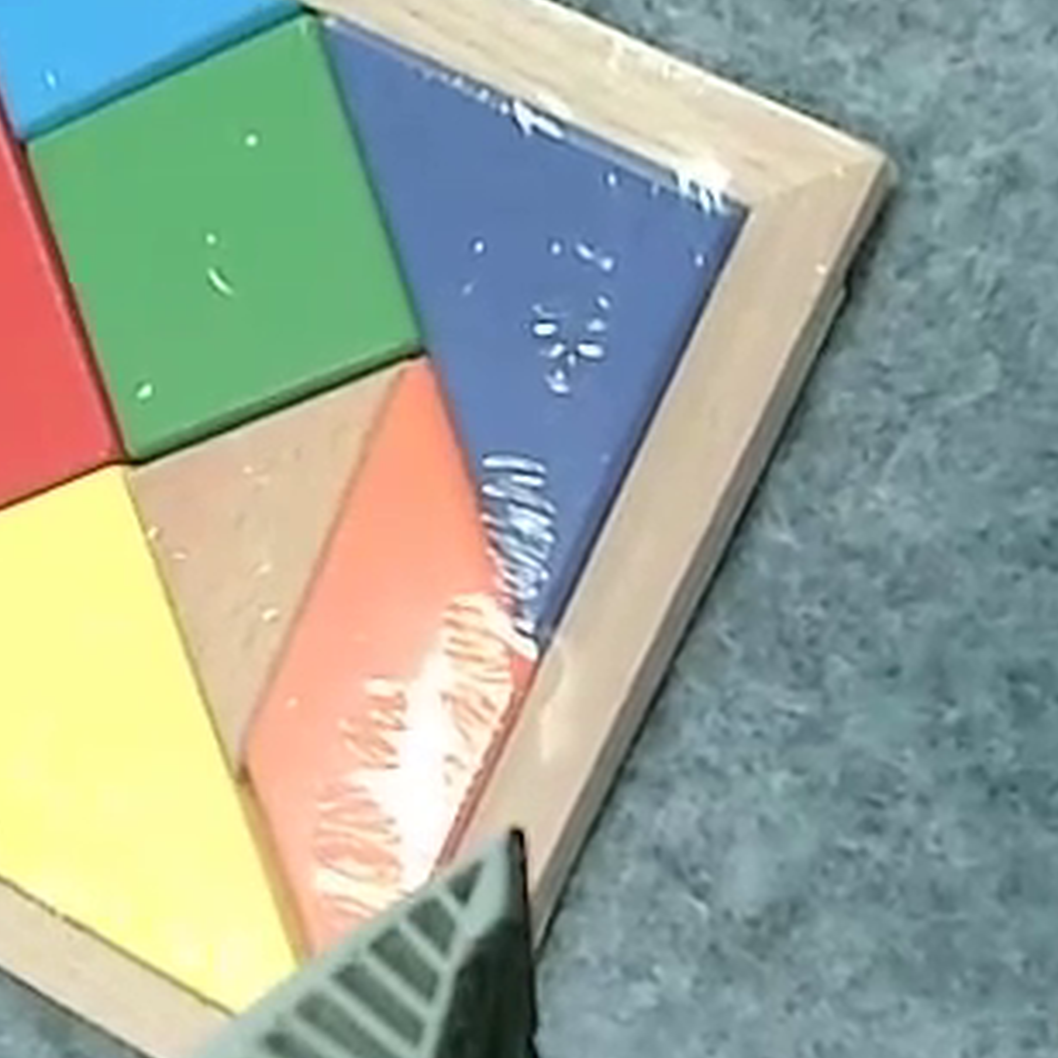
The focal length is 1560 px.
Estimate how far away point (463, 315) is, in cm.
15.0
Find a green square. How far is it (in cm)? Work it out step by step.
Position in the image: (208, 201)
Opposite edges: (167, 77), (278, 403)
Size in the image = sqrt((278 - 167)**2 + (403 - 77)**2) = 344 px
Actual size ~ 3.4 cm
Depth = focal length * actual size / size in the image = 1560 * 3.4 / 344 = 15.4 cm
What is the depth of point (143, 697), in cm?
16.3
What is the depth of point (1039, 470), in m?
0.149
